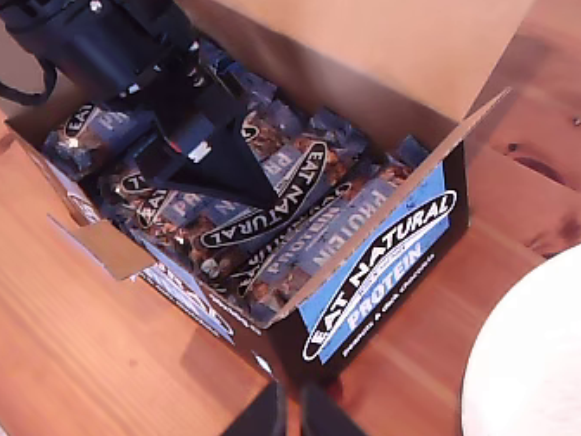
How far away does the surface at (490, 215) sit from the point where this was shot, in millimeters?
approximately 453 mm
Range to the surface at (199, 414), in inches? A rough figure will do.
approximately 16 in
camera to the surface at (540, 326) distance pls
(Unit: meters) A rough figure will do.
approximately 0.37 m
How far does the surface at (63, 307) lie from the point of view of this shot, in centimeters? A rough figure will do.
approximately 49 cm
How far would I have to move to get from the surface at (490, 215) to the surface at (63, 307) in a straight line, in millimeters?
approximately 265 mm
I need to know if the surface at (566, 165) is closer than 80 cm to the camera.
yes
